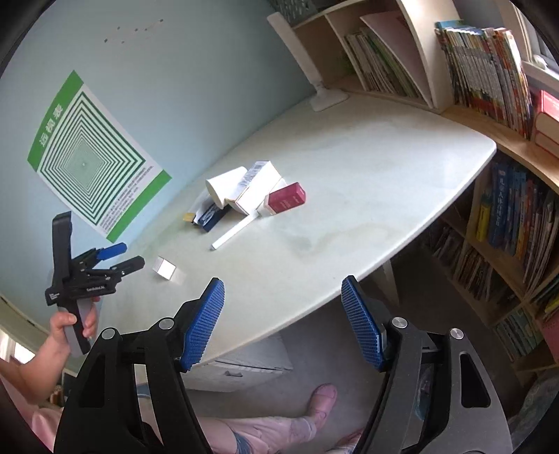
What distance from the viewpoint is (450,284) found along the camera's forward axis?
0.711m

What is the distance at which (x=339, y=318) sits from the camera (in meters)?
0.928

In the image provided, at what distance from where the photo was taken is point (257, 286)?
0.308 metres

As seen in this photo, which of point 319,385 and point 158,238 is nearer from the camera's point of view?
point 158,238

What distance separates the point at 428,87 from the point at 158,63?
32.06 inches

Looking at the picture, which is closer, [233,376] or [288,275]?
[288,275]

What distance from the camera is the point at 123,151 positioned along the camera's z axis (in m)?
0.620

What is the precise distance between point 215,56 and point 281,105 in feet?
1.057

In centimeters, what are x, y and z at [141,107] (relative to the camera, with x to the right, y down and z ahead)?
(-51.0, -43.5, 56.0)

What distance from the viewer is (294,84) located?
68.6 cm

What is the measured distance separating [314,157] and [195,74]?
55.6cm

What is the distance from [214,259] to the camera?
0.406m

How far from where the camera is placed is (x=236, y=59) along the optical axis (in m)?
0.575

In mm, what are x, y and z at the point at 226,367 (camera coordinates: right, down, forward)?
(-178, 450, 568)

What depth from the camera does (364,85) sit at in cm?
49.1

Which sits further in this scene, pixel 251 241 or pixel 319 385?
pixel 319 385

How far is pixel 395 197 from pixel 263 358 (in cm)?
79.6

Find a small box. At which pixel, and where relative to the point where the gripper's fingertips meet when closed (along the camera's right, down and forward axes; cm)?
(164,268), offset (-28.1, 6.1, 32.0)
